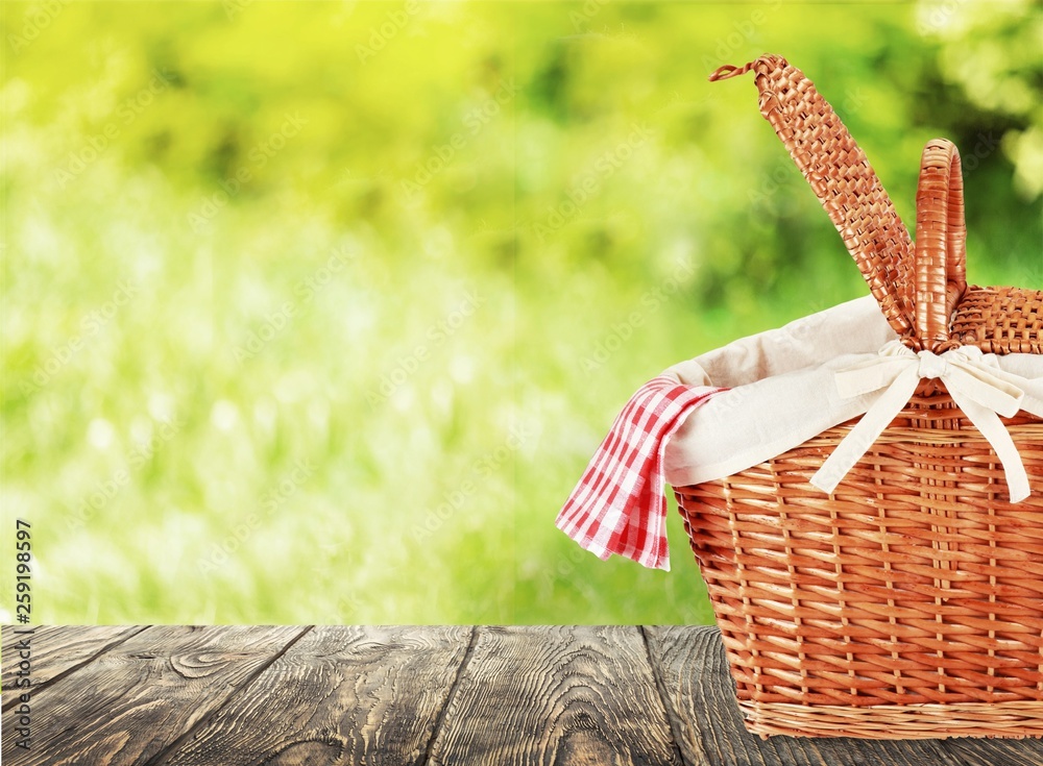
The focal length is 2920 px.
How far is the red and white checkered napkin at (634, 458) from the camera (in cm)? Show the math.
Edge pixels: (662, 377), (608, 558)
Actual span ≈ 11.8 cm
Apparent span = sqrt((662 - 608)^2 + (558 - 377)^2) = 189 px
Distance from the camera = focal length * actual span / apparent span = 2920 * 11.8 / 189 = 182.3 cm
